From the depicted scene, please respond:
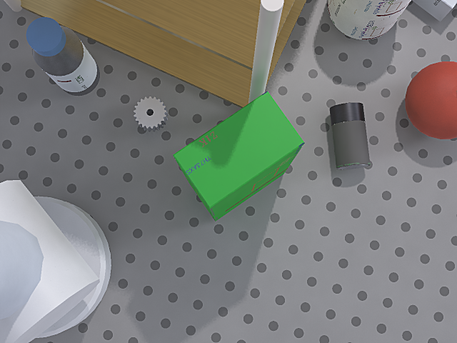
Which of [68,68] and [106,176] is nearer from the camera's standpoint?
[68,68]

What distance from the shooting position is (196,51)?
2.095 feet

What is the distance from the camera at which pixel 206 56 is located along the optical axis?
2.092ft

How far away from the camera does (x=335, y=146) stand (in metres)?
0.61

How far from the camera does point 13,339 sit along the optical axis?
470mm

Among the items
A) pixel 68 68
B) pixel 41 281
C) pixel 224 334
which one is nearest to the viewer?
pixel 41 281

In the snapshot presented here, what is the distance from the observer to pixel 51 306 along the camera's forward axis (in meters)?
0.47

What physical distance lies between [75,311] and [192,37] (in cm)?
27.3

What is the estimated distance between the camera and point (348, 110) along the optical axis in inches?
23.75

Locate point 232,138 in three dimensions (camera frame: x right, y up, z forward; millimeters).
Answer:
(3, 23, 449)

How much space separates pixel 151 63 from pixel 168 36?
3.3 centimetres

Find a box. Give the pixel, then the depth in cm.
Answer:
(240, 156), 44.7 cm

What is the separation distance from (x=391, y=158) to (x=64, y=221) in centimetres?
32.7

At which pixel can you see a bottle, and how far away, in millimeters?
[63, 56], 543 millimeters

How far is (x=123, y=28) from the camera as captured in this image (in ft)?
2.11

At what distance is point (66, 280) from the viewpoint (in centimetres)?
48.8

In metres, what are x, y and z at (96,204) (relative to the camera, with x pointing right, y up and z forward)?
(-0.132, -0.032, 0.625)

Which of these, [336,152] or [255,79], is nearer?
[255,79]

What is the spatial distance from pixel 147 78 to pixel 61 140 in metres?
0.11
